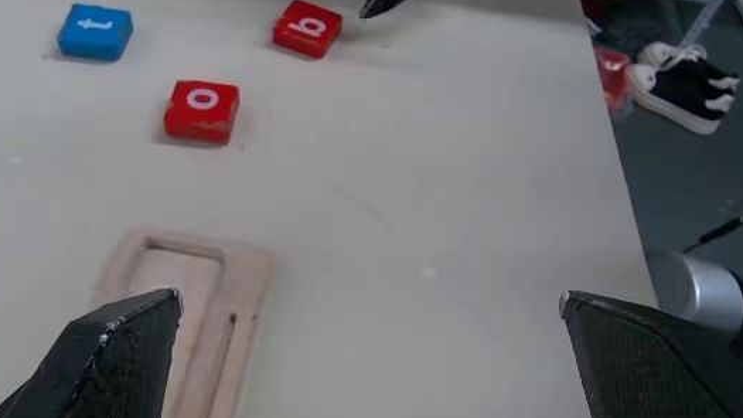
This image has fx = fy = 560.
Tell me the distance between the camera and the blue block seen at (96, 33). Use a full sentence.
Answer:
Relative to the camera, the blue block seen at (96, 33) sits at a depth of 26.6 centimeters.
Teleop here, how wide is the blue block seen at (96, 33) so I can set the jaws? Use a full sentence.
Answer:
The width across the blue block seen at (96, 33) works out to 3.1 centimeters.
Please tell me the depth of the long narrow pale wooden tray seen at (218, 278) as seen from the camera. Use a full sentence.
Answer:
In this image, the depth of the long narrow pale wooden tray seen at (218, 278) is roughly 20.6 centimeters.
